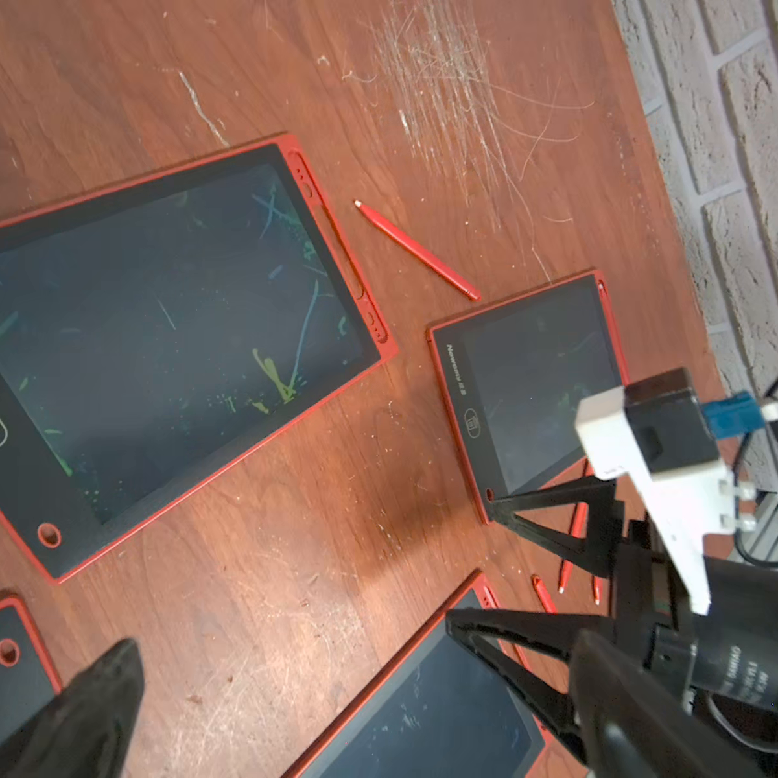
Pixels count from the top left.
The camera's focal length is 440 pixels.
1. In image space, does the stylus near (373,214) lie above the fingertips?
Yep.
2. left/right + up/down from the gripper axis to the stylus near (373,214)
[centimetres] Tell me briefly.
Go 0.7 cm right and 6.0 cm up.
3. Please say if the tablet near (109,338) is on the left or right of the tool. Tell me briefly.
Confirmed: left.
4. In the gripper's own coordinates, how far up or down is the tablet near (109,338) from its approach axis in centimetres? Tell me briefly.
Looks like 1.7 cm up.
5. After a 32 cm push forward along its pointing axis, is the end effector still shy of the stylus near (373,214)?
nope
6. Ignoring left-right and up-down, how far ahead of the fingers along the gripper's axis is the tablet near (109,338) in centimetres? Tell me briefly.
14.0 cm from the fingertips.
